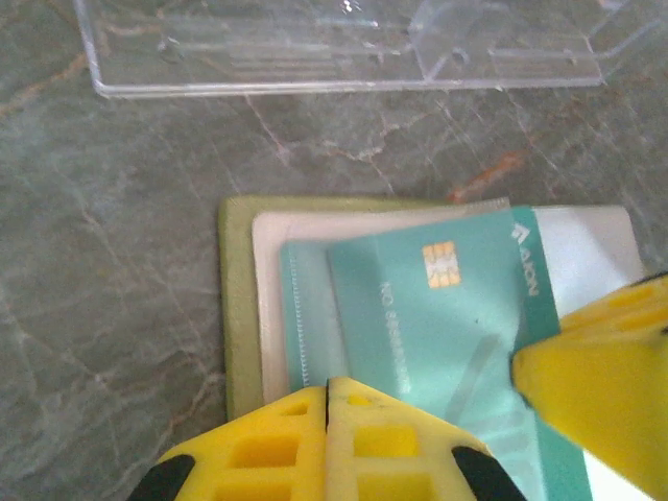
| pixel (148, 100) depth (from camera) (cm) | 10 |
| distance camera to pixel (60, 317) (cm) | 9 |
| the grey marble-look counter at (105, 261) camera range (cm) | 9 |
